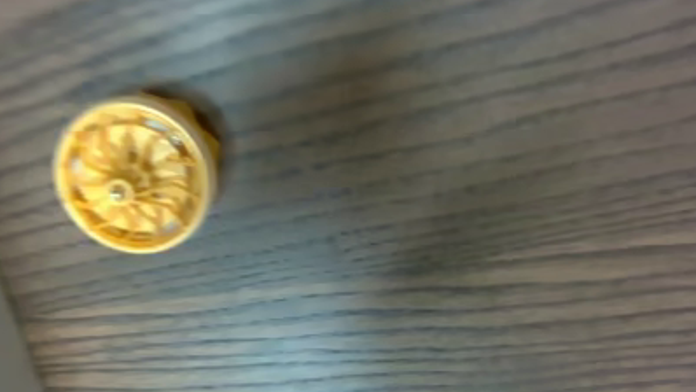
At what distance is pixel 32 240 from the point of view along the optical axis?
206 millimetres

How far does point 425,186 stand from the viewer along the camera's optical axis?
8.05 inches

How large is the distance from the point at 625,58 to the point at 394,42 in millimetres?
73

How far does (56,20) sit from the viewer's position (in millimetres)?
181

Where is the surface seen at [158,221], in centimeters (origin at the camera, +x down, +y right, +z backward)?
(0.8, -6.2, -18.0)

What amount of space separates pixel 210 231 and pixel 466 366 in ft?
0.376

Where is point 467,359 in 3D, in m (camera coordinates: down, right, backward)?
(0.065, 0.047, -0.229)

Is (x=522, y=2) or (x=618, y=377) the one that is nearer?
(x=522, y=2)

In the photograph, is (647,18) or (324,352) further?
(324,352)

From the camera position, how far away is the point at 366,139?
0.650 ft

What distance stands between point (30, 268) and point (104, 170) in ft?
0.228

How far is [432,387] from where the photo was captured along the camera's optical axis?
0.234 meters

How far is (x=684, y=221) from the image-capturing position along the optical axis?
0.697 feet

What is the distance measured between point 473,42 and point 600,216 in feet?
0.254

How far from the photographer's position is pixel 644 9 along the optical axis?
18.8cm

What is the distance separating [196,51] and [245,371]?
12.8cm

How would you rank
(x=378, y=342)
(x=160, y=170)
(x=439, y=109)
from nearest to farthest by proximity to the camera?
(x=160, y=170) < (x=439, y=109) < (x=378, y=342)

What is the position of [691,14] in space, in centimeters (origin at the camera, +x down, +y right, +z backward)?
(-5.5, 10.5, -18.9)

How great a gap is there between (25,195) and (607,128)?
207mm

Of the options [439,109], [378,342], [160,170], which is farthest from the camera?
[378,342]

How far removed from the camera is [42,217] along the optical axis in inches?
7.99

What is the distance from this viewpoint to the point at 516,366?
0.757 ft
